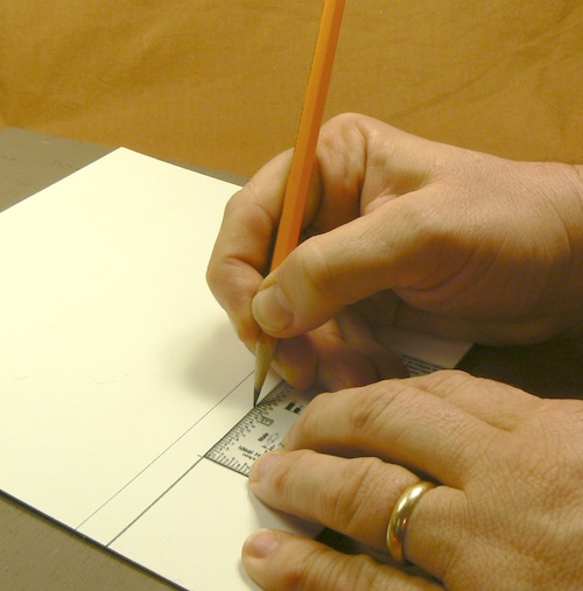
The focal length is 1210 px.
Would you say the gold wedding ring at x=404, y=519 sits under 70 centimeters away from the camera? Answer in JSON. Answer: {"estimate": true}
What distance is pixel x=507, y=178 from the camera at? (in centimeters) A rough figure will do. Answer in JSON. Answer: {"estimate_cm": 40}
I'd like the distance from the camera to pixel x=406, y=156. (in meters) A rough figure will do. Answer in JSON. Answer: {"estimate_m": 0.41}
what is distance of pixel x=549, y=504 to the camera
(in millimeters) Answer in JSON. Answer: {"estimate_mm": 302}
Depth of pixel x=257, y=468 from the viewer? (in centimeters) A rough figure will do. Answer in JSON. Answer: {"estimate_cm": 36}
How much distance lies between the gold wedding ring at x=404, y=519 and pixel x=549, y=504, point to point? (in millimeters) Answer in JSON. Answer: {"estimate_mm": 38}
